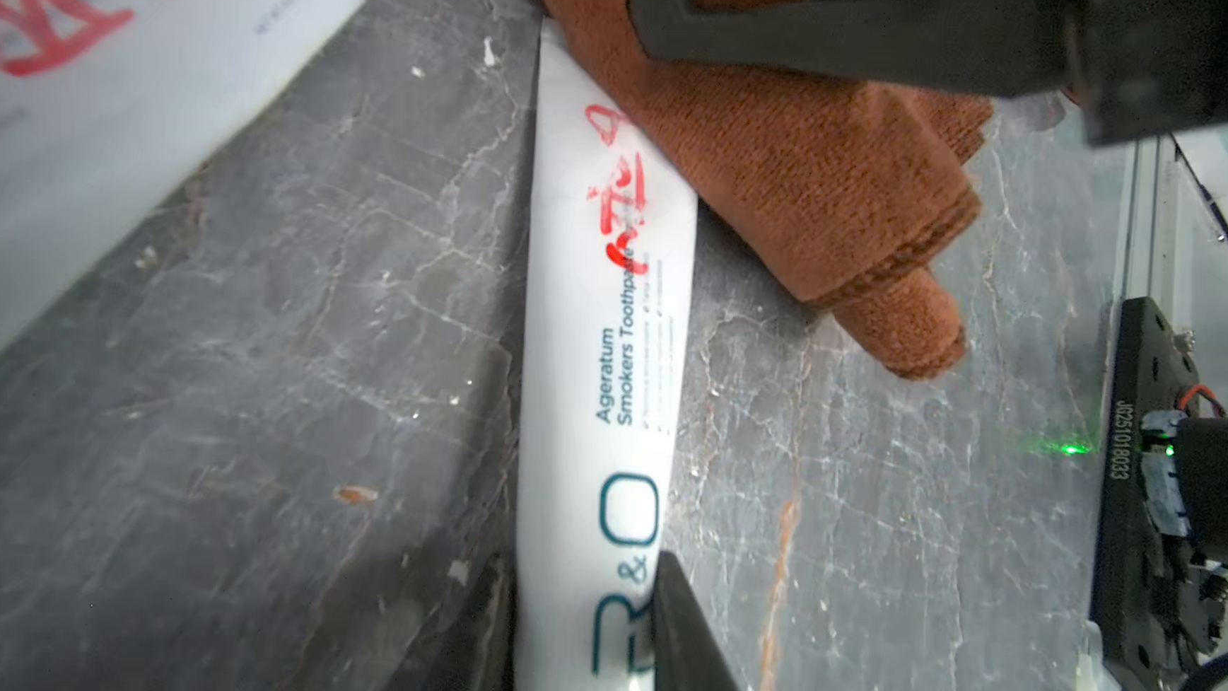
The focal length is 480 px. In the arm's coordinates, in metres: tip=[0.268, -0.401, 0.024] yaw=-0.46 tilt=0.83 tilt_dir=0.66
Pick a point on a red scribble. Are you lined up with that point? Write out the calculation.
Red scribble: at (619, 197)
Spot straight below the gripper: (578, 593)
Offset right in the image: about 0.009 m
Offset up in the image: about 0.081 m
Image right, in the arm's axes = (cos(yaw), sin(yaw)) = (cos(-0.46), sin(-0.46)) = (0.896, -0.444)
Image up, in the arm's axes = (-sin(yaw), cos(yaw)) = (0.444, 0.896)
Move = offset right * image right + offset up * image up = 0.009 * (0.896, -0.444) + 0.081 * (0.444, 0.896) = (0.044, 0.069) m
Goal = tip + move = (0.268, -0.401) + (0.044, 0.069) = (0.312, -0.332) m
Distance to move = sqrt(0.044^2 + 0.069^2) = 0.082 m
Lined up (within 0.02 m)? 0.082 >= 0.02, so no
